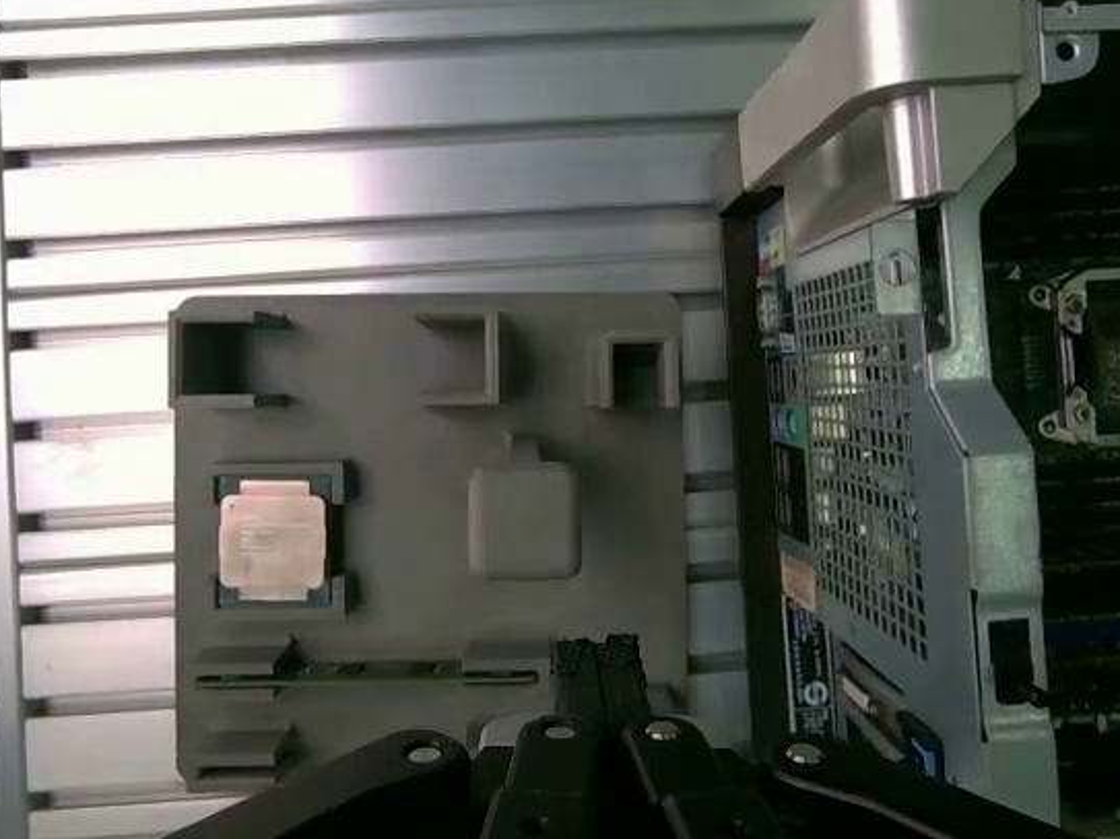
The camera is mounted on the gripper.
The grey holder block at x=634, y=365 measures 1.4 inches across.
